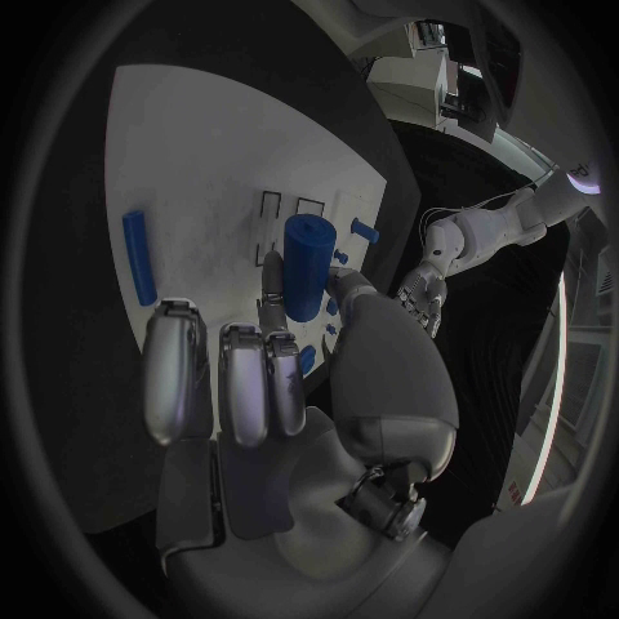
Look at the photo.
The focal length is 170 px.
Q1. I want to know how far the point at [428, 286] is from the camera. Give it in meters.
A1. 0.33 m.

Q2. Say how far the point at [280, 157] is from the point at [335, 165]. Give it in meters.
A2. 0.08 m.

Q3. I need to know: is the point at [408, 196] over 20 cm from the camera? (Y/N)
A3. Y.

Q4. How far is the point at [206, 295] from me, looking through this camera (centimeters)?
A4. 14 cm.

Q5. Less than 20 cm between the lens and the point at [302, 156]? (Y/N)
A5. Y.

